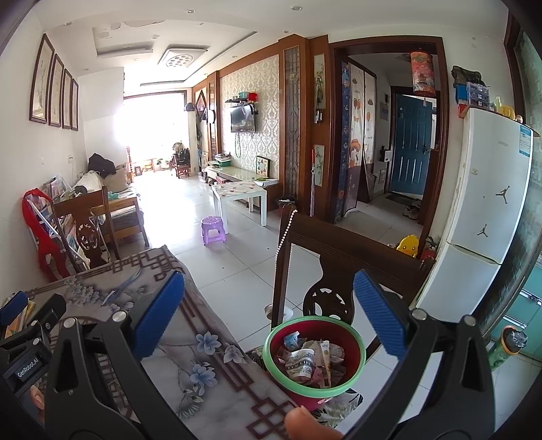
From the lens, point <287, 343> is about 1.5 ft away.
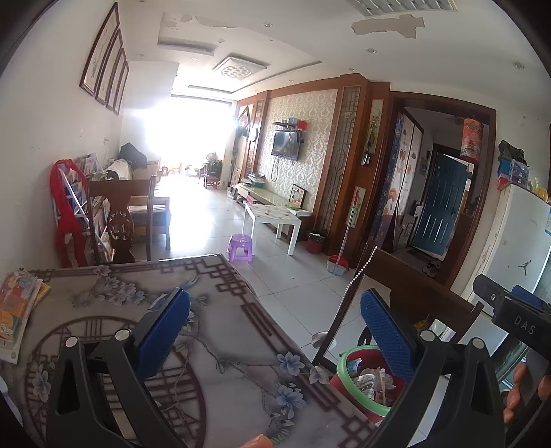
From the lens, point <163, 79> is about 8.2 ft away.
